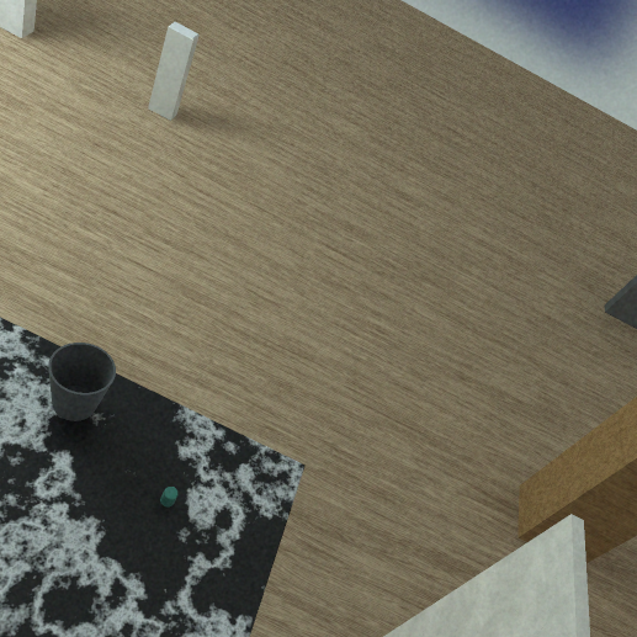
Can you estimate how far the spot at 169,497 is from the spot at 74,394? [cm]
17.7
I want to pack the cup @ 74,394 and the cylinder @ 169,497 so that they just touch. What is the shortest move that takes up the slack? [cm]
14.5
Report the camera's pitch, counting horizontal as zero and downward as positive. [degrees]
41
